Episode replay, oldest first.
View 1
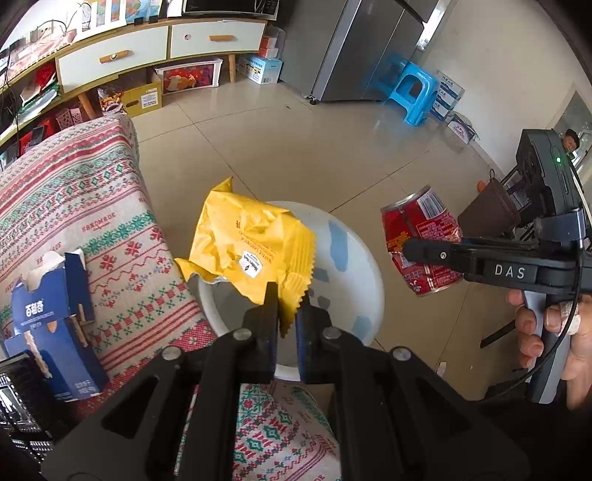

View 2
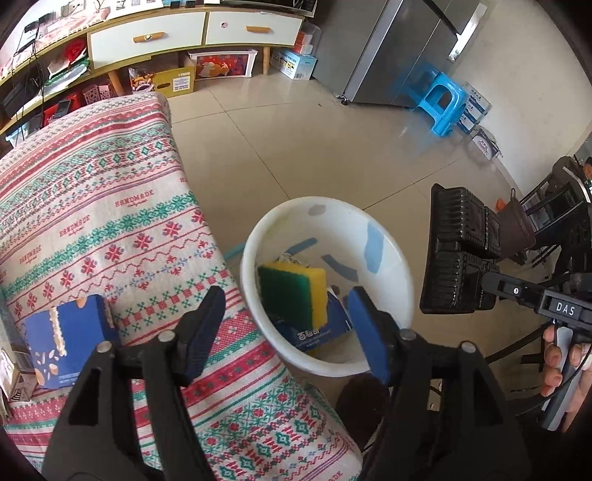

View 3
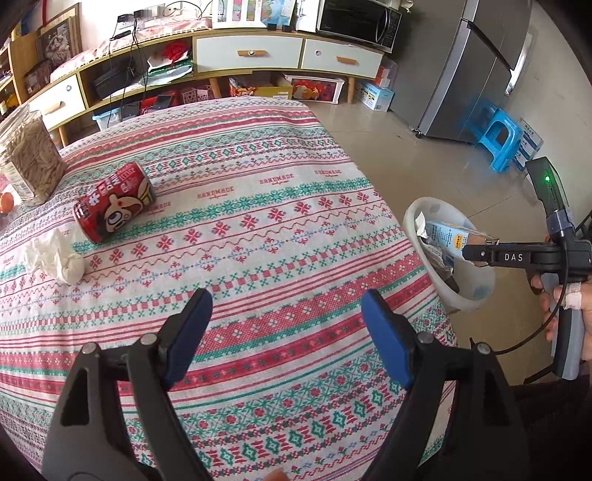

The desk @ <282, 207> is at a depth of 9.2 in.
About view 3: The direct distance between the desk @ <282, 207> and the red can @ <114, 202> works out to 6.6 in.
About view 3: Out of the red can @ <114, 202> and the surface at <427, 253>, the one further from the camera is the surface at <427, 253>.
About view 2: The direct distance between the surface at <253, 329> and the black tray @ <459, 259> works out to 6.6 in.
